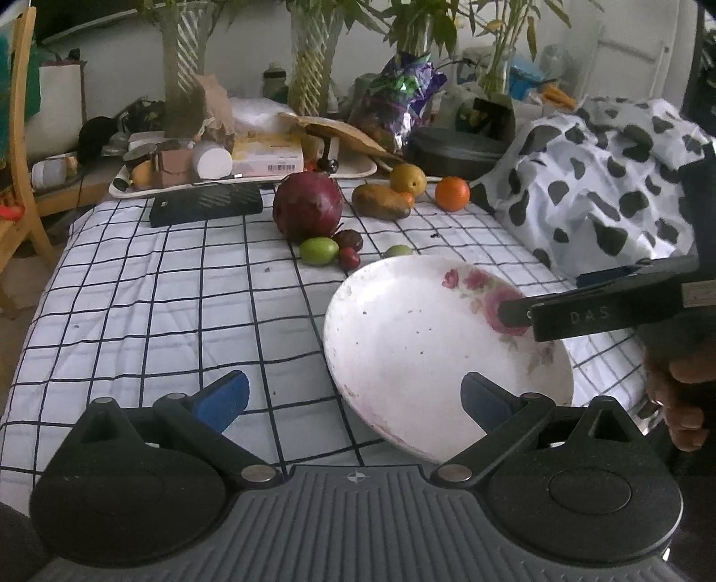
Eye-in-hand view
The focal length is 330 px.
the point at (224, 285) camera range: 289 millimeters
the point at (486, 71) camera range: 633 millimeters
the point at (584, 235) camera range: 376 millimeters
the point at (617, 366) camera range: 273 millimeters
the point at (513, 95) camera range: 930 millimeters
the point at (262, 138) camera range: 490 millimeters
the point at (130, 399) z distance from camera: 187 millimeters
